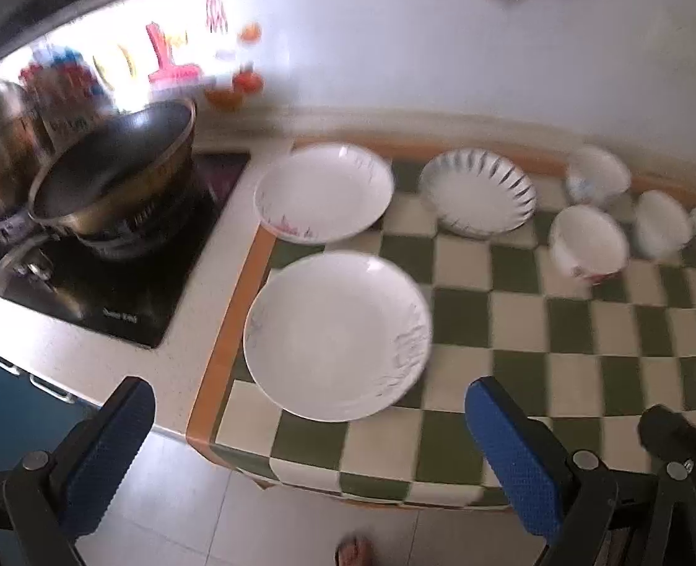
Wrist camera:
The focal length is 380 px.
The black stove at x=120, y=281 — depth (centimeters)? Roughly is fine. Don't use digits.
Fifty centimetres
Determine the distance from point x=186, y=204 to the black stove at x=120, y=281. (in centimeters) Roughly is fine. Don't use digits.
Sixteen centimetres
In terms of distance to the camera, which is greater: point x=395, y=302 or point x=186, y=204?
Point x=186, y=204
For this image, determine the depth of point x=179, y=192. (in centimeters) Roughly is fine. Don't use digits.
Forty-nine centimetres
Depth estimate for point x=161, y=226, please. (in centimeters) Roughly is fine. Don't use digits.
Fifty centimetres
